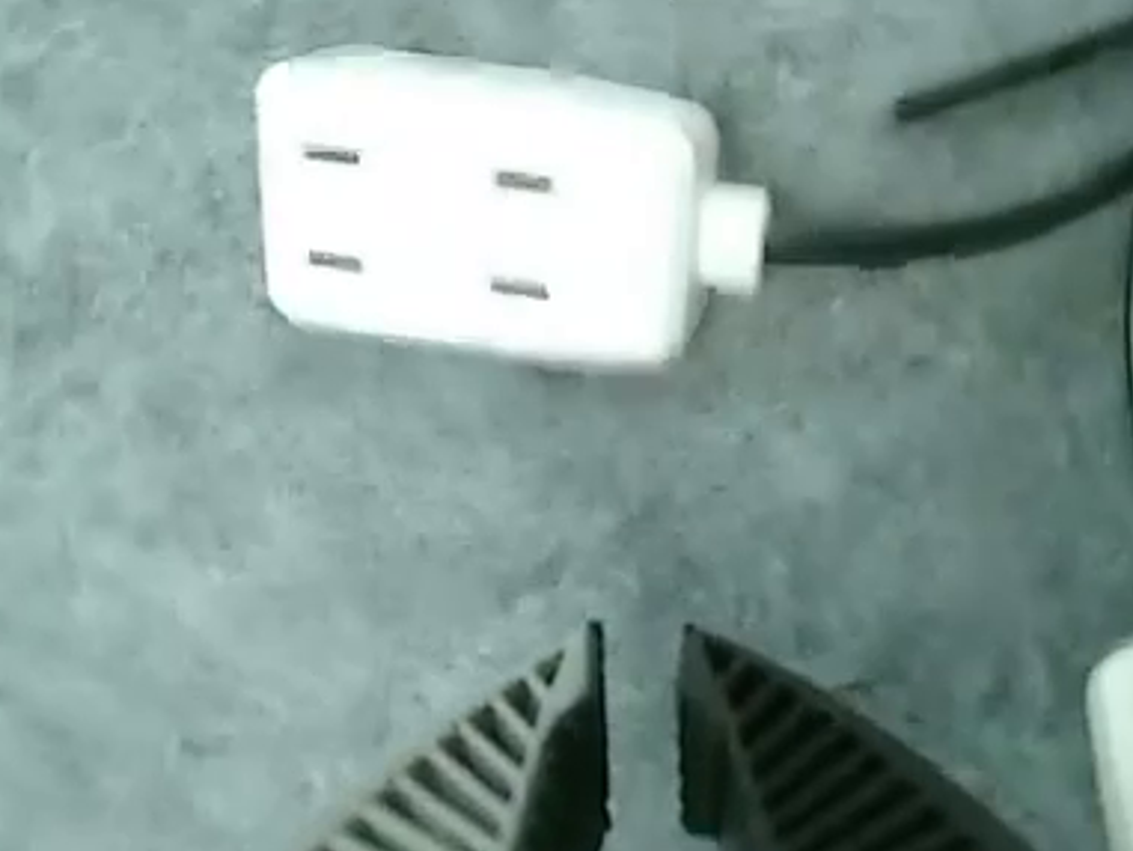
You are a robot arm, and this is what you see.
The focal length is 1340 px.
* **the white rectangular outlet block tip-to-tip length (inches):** 2.2
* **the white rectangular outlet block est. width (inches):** 1.3
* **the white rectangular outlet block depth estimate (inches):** 5.8
